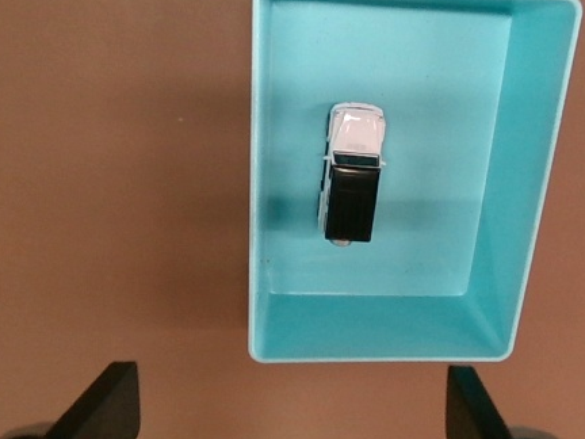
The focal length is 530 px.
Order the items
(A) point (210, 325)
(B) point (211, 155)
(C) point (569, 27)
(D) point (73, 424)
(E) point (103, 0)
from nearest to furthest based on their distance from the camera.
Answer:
(D) point (73, 424), (C) point (569, 27), (E) point (103, 0), (B) point (211, 155), (A) point (210, 325)

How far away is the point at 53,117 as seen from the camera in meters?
0.484

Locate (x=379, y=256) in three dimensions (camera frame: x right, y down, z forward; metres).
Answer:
(0.091, 0.039, 0.545)

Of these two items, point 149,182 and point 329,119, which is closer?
point 329,119

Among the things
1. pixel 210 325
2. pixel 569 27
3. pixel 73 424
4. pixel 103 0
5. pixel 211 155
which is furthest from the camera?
pixel 210 325

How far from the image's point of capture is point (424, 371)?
604mm

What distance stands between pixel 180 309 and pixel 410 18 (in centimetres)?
37.0

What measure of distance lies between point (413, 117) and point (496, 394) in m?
0.358

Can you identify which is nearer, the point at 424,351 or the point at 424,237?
the point at 424,351

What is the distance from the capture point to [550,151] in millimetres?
398

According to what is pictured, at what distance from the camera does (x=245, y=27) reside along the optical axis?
17.98 inches

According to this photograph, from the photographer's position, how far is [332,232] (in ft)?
1.501

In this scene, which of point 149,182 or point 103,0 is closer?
point 103,0

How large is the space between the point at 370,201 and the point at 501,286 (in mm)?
157

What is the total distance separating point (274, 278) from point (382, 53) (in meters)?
0.250

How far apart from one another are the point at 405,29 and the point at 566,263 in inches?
12.25

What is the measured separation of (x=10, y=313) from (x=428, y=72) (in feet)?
1.584

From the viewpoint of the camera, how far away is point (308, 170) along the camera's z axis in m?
0.507

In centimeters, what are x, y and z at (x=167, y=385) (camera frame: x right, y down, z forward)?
(-13.7, 18.3, 60.2)

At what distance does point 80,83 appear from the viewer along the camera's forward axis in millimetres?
473

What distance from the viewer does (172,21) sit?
1.488ft

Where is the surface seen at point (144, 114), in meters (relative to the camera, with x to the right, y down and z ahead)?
(-0.135, -0.096, 0.485)

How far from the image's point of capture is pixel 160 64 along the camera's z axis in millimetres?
468
